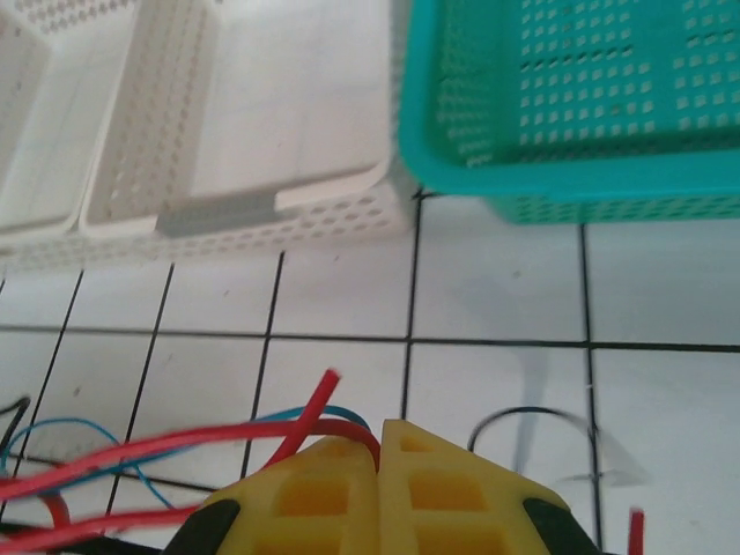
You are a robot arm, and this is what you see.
The distance from the camera to the spot at (504,353) comes out to 0.26 m.
Measured from the camera, the spot at (282,236) is 0.30 m away.
distance from the spot at (282,236) to the spot at (504,353) is roughly 0.16 m
